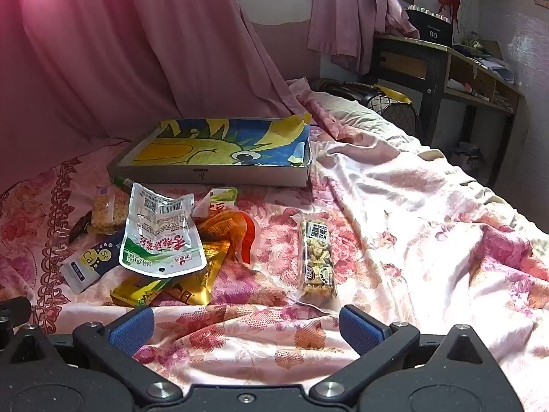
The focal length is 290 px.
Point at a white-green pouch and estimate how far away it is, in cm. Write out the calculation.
Pixel: (161, 235)
Opposite edges: (125, 226), (200, 240)
Apparent span = √((200 - 125)² + (240 - 226)²) = 76 px
True span ≈ 8.9 cm
Distance = focal length · true span / apparent span = 290 · 8.9 / 76 = 34.0 cm
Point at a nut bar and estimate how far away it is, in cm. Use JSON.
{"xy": [316, 258], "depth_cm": 30.3}
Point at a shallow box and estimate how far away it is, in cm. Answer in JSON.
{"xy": [205, 176], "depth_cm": 43.8}
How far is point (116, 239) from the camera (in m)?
0.340
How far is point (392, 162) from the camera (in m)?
0.477
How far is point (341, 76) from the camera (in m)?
0.905
